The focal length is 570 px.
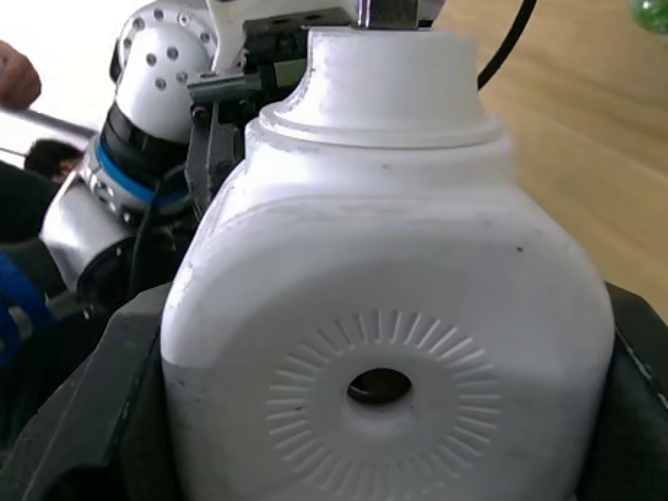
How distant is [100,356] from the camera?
0.230ft

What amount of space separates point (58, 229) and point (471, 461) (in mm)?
282

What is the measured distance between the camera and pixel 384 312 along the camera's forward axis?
0.066 m

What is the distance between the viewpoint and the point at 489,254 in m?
0.064

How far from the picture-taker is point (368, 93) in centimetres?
6.6

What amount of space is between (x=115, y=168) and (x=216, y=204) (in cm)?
23.3

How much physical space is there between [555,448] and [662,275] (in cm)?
25.2

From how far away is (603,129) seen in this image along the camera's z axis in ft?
1.129

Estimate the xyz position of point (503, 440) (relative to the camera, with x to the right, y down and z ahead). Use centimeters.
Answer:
(2.2, 2.4, 7.4)

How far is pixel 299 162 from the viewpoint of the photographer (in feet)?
0.223

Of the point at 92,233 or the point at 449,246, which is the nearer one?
the point at 449,246

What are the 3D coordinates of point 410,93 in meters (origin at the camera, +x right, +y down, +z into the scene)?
(0.009, -0.018, 0.066)

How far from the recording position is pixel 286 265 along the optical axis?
2.49 inches

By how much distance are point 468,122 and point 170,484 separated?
0.060 meters

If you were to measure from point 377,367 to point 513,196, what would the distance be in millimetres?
26

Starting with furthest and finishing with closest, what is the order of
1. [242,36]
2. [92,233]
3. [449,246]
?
1. [92,233]
2. [242,36]
3. [449,246]

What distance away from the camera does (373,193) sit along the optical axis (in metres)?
0.065

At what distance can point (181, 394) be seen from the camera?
0.227ft

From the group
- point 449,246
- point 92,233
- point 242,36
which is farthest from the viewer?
point 92,233

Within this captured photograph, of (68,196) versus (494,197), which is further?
(68,196)

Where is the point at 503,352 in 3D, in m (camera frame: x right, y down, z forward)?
(0.020, 0.012, 0.068)

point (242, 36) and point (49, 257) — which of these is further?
point (49, 257)
